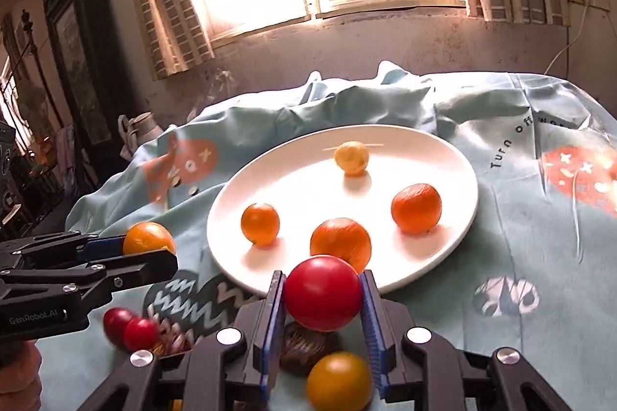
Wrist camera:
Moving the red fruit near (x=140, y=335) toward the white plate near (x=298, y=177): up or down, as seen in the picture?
up
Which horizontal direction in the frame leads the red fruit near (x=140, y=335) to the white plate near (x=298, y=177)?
right
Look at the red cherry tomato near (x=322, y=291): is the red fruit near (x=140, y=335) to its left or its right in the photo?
left
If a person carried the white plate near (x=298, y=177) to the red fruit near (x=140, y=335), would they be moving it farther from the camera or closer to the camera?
closer
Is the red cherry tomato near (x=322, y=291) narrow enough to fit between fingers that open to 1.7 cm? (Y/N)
N
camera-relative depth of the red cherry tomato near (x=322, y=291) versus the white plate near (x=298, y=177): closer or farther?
closer
